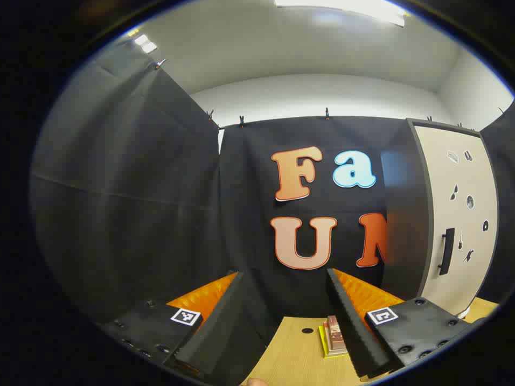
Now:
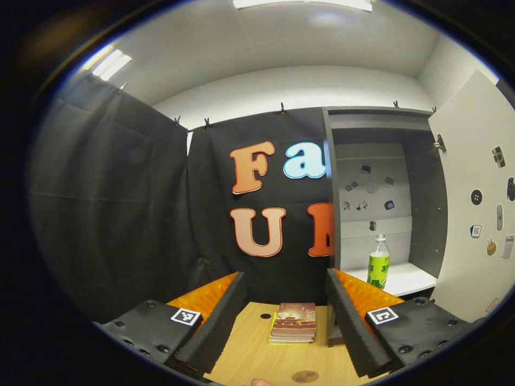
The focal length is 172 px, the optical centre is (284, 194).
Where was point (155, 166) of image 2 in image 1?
[187, 160]
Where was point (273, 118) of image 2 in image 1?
[318, 123]
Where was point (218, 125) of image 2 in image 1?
[255, 125]
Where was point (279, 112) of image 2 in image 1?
[323, 118]
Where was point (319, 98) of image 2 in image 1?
[354, 108]
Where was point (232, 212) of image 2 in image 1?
[273, 221]
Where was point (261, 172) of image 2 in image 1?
[309, 178]
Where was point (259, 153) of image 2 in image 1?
[306, 158]
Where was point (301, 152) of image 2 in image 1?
[350, 160]
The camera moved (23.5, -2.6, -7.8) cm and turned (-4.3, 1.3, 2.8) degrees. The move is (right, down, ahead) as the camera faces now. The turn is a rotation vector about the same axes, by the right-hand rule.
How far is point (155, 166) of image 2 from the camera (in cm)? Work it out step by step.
Match in image 1: (187, 160)
Lens distortion: too large to triangulate
Depth by eye ≈ 73.1 cm
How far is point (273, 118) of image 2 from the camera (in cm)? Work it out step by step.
Match in image 1: (318, 123)
Lens distortion: too large to triangulate
Depth by eye ≈ 101.9 cm
